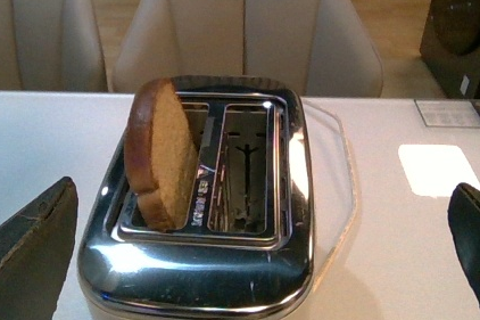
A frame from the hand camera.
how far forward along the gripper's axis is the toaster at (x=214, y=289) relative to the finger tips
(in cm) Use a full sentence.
Along where the gripper points, the separation between its tips and the toaster at (x=214, y=289) is 9.4 cm.
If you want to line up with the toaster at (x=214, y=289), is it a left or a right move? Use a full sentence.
Compared with the jaws, the toaster at (x=214, y=289) is off to the left.
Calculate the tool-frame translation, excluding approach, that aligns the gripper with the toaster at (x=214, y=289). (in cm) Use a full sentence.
The sideways and vertical offset from the gripper's axis to the toaster at (x=214, y=289) is 1.4 cm to the left and 15.8 cm down.
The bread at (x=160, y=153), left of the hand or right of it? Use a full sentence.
For alignment with the bread at (x=160, y=153), the direction of travel is left.
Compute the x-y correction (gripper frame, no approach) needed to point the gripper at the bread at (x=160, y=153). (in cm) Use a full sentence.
The sideways and vertical offset from the gripper's axis to the bread at (x=160, y=153) is 5.3 cm to the left and 12.3 cm down.
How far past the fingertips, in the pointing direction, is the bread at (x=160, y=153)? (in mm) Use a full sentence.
Projected onto the approach axis, the distance from the fingertips to the bread at (x=160, y=153) comes to 177 mm.
